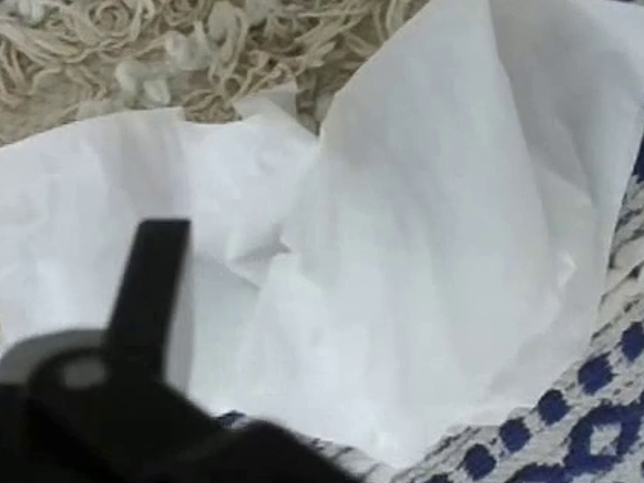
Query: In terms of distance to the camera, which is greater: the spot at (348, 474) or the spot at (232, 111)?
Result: the spot at (232, 111)
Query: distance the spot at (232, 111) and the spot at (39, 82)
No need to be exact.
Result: 7 centimeters
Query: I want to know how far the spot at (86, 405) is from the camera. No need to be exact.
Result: 11 centimeters
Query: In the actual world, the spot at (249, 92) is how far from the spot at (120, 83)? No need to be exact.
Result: 5 centimeters
